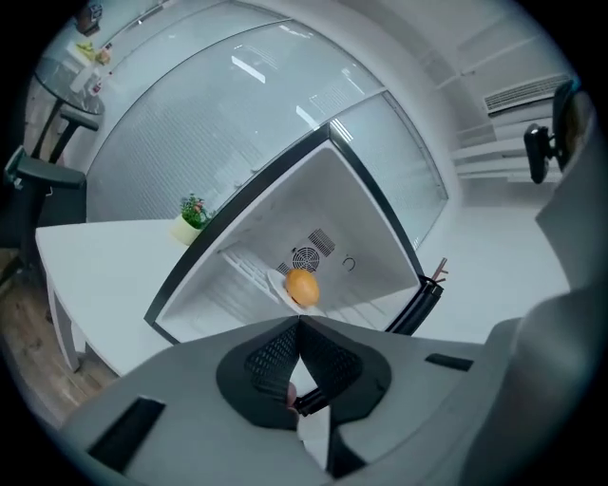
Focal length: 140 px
**Question:** Distance from camera to point (197, 167) minus distance to point (314, 174): what is it in cm? Roughly is fine.
**Answer:** Approximately 28 centimetres

**Question:** Checking: how far is point (294, 204) from my camera right now in cm? Roughly is fine.
**Answer:** Approximately 39 centimetres

**Question:** Please compare point (427, 240) and point (357, 262) and say which is nearer to the camera.
**Answer:** Point (357, 262)

**Question:** Give me the range from the camera to point (285, 178). (in cm) Roughly is fine.
**Answer:** Approximately 18 centimetres

**Question:** In this picture, how far from the camera is point (375, 220) in cm? Roughly is fine.
**Answer:** Approximately 24 centimetres

**Question:** distance point (294, 204) and point (375, 220)
(in cm) Roughly is fine.
**Answer:** Approximately 23 centimetres

**Question:** How far off is point (357, 262) from point (427, 240) in cm? Roughly is fine.
**Answer:** Approximately 91 centimetres

